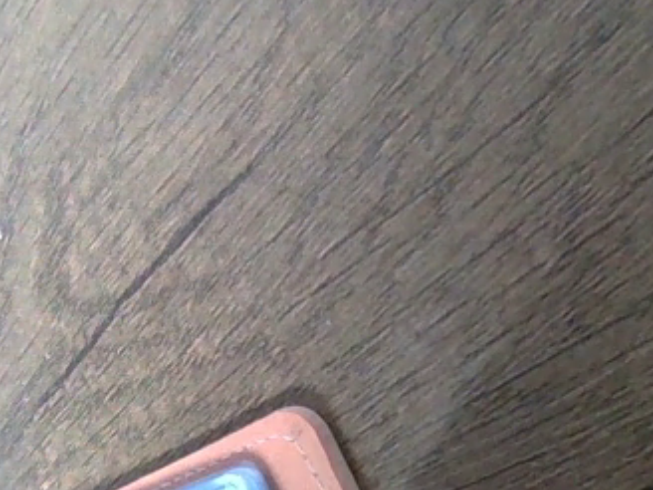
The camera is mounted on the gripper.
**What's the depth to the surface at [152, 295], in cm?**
Depth: 11.7 cm.

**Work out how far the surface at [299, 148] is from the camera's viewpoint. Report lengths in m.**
The depth is 0.097 m.

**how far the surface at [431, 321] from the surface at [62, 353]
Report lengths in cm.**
Around 7.3 cm.

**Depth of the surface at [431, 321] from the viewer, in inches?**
Roughly 3.5 in from the viewpoint.

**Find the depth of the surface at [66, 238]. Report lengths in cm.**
The surface at [66, 238] sits about 12.8 cm away.

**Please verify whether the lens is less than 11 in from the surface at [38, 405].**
yep

